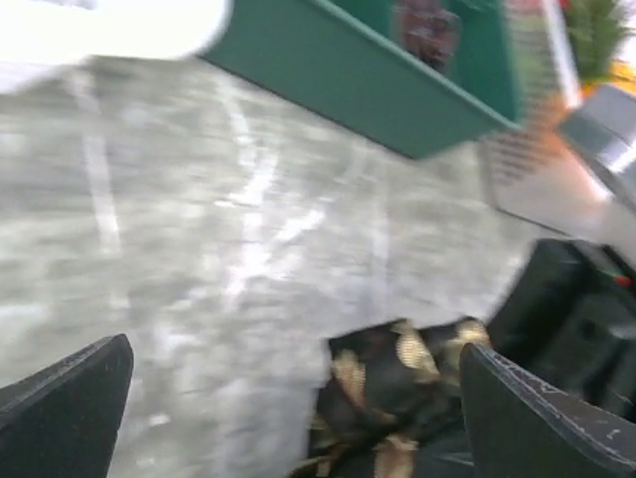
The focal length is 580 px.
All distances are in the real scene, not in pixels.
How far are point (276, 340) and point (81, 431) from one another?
0.655ft

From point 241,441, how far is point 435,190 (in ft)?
0.897

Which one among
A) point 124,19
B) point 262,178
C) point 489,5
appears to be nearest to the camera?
point 124,19

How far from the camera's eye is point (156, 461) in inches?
9.68

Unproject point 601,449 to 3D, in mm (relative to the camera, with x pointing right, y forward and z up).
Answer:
(40, 78, -30)

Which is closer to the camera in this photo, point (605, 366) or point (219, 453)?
point (605, 366)

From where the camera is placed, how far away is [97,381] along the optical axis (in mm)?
125

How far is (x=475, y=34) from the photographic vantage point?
466 millimetres

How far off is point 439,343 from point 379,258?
190 millimetres

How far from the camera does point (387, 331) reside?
21.2 cm

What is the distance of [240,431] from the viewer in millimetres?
279

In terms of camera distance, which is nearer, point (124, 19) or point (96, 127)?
point (124, 19)

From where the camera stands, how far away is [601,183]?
199 mm

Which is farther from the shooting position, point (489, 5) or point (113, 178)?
point (489, 5)

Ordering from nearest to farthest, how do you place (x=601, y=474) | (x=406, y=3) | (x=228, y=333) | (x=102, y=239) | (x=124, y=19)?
1. (x=601, y=474)
2. (x=124, y=19)
3. (x=102, y=239)
4. (x=228, y=333)
5. (x=406, y=3)

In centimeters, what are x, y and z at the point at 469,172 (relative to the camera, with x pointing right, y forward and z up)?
(13.5, 51.9, 5.8)

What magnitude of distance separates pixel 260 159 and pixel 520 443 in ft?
0.887

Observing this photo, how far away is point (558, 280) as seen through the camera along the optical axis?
21.2cm

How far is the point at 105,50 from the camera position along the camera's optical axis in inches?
6.71

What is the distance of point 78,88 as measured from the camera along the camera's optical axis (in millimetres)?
280

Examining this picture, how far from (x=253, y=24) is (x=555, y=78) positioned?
10.82 inches

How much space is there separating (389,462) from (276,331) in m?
0.126

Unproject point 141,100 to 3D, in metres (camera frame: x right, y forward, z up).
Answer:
(-0.091, 0.303, 0.071)
